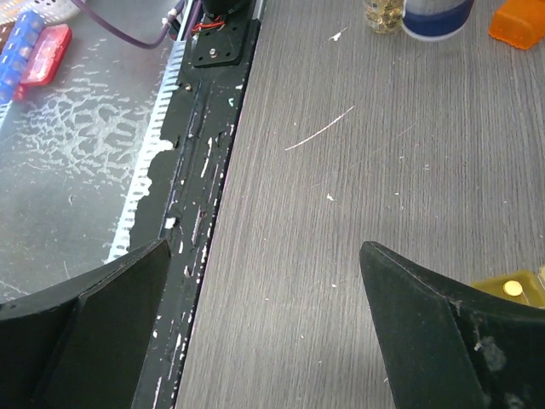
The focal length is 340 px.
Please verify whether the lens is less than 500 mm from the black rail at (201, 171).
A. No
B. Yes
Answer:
B.
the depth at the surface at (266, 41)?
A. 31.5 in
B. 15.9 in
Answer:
B.
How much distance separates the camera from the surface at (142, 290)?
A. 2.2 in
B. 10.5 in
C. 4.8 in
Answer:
C.
